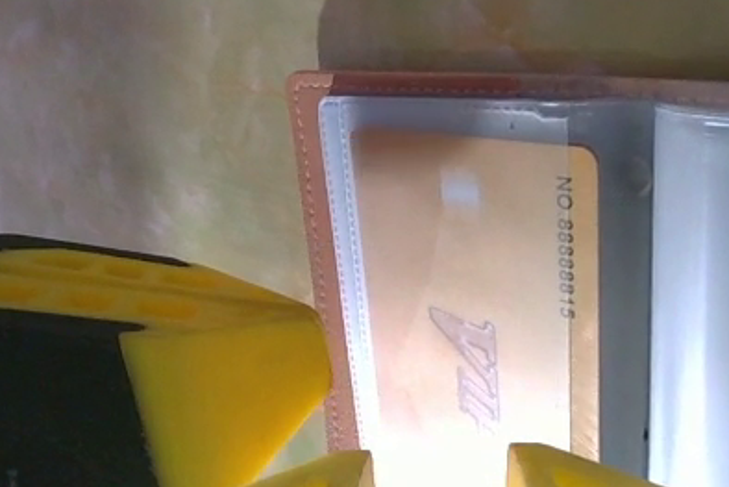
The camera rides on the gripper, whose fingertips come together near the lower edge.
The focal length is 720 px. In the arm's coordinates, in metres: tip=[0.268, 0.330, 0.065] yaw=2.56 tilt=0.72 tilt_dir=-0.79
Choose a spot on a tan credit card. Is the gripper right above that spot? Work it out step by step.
Tan credit card: at (478, 293)
Where the gripper would land: (588, 363)
Offset right in the image ≈ -0.022 m
Offset up in the image ≈ 0.007 m
Image right, in the arm's axes = (cos(yaw), sin(yaw)) = (cos(2.56), sin(2.56)) = (-0.836, 0.549)
Image up, in the arm's axes = (-sin(yaw), cos(yaw)) = (-0.549, -0.836)
Move = offset right * image right + offset up * image up = -0.022 * (-0.836, 0.549) + 0.007 * (-0.549, -0.836) = (0.015, -0.018) m
Goal = tip + move = (0.268, 0.330) + (0.015, -0.018) = (0.283, 0.312) m
Distance to move = sqrt(0.015^2 + (-0.018)^2) = 0.023 m
Lined up (within 0.02 m)? 0.023 >= 0.02, so no
